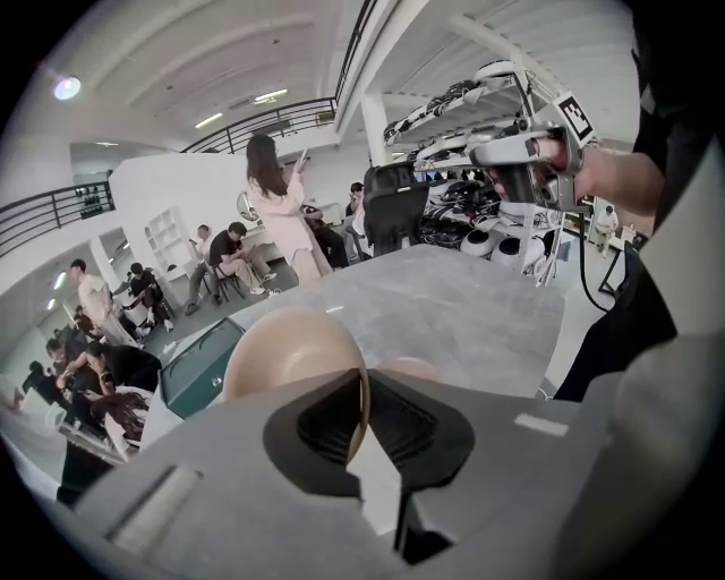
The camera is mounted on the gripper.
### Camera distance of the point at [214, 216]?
Close to 270.5cm.

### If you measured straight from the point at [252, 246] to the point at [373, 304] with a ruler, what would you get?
Roughly 280.1cm.

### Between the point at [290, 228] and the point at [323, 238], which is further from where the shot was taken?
The point at [323, 238] is the farther one.

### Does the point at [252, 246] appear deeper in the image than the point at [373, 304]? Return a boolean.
true

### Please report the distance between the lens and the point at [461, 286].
Roughly 47.3cm.

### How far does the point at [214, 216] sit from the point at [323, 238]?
Best guess: 270.9cm.

